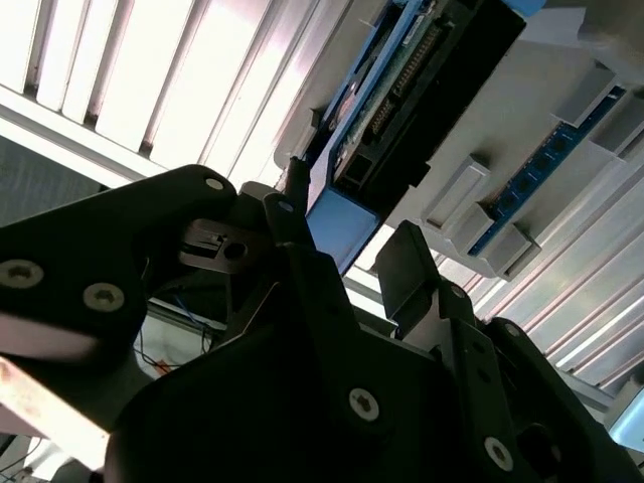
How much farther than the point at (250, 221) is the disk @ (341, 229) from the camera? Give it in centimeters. I'd say 3.0 cm.
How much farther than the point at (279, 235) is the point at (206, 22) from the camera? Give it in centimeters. I'd say 14.2 cm.
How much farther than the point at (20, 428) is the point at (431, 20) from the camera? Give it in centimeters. I'd say 4.6 cm.
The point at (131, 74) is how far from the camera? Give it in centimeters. About 25.7 cm.
